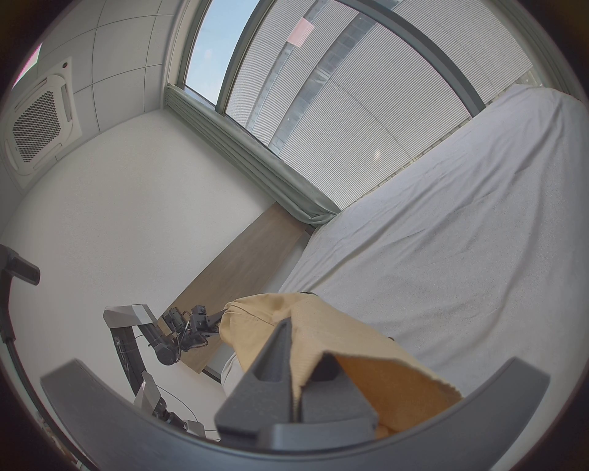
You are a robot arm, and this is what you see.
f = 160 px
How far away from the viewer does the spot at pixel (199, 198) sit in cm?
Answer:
It's roughly 119.8 cm from the lens.
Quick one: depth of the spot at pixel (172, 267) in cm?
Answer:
It's roughly 90.0 cm from the lens.
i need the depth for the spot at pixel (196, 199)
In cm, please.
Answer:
Estimated at 118.2 cm.
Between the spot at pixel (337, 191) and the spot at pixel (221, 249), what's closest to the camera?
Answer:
The spot at pixel (221, 249) is in front.
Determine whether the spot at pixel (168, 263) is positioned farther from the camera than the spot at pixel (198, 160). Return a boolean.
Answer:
false
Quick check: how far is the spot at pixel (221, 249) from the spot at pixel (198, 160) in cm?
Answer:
Just about 95.7 cm.
